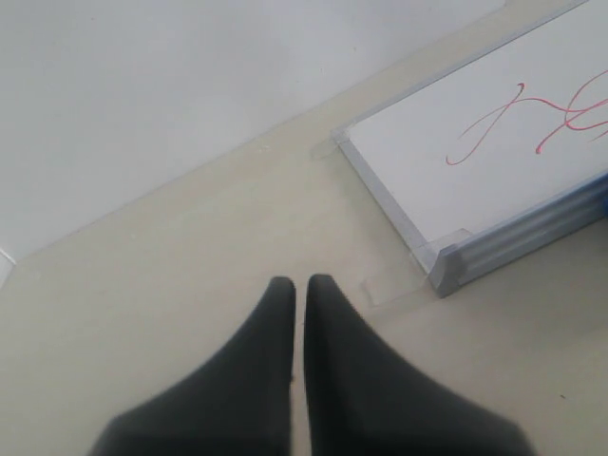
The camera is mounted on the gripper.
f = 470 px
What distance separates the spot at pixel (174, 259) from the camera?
53.3 cm from the camera.
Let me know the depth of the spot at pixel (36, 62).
That's 59.9 cm.
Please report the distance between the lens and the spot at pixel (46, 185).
Somewhere near 68.2 cm.
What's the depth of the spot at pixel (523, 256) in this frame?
Close to 32.5 cm.
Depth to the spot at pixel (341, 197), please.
Approximately 47.4 cm.
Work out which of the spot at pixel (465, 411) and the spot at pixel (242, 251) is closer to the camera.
The closer one is the spot at pixel (465, 411).
